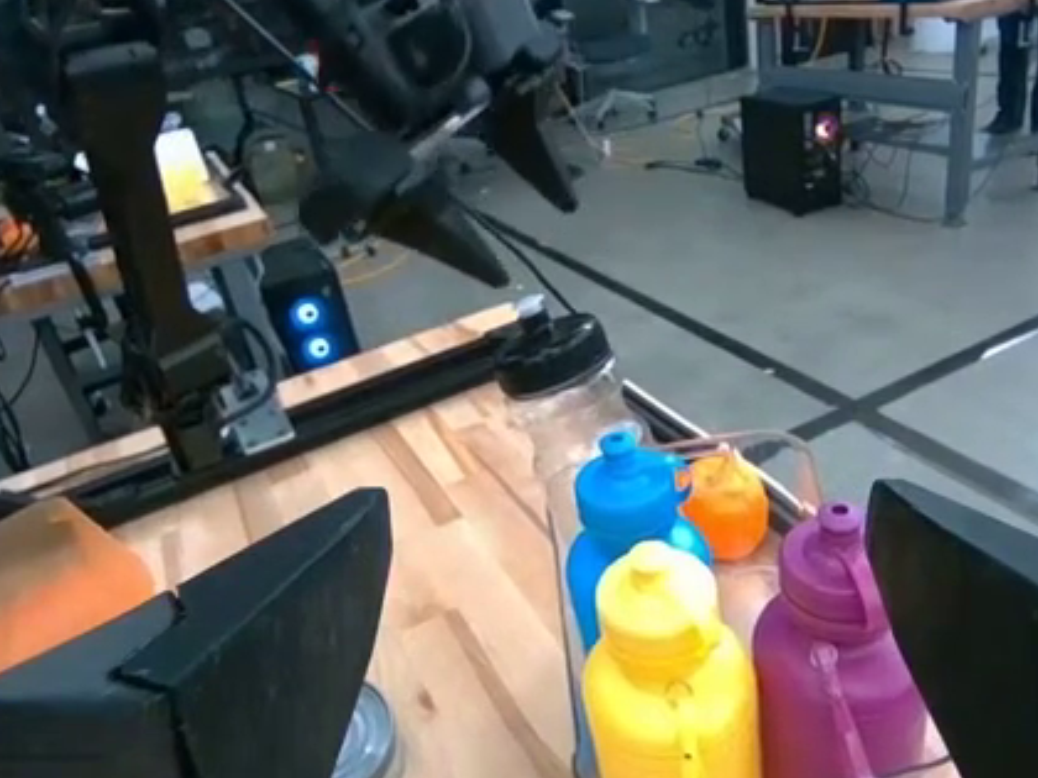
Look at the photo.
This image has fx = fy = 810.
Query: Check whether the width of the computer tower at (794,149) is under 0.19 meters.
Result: No.
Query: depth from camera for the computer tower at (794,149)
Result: Approx. 3.43 meters.
